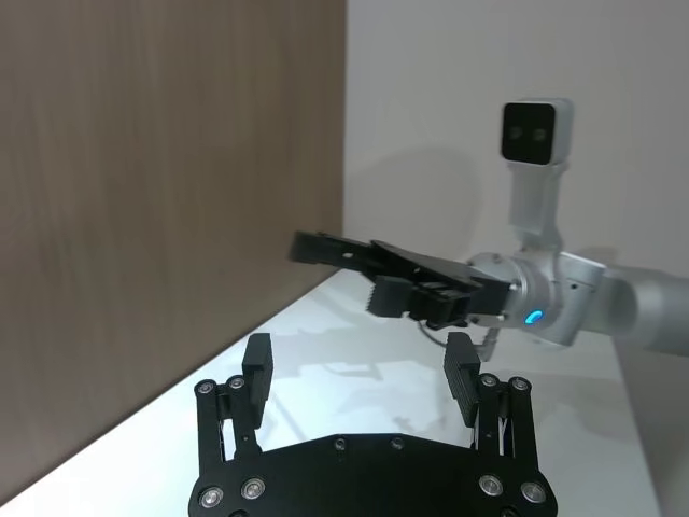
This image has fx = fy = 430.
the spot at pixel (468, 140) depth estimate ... 72.9 cm
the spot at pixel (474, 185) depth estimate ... 75.0 cm
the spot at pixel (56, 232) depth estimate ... 35.5 cm
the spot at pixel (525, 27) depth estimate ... 63.7 cm
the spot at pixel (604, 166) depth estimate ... 65.3 cm
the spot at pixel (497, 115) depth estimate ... 69.6 cm
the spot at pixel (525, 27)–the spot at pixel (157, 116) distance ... 55.2 cm
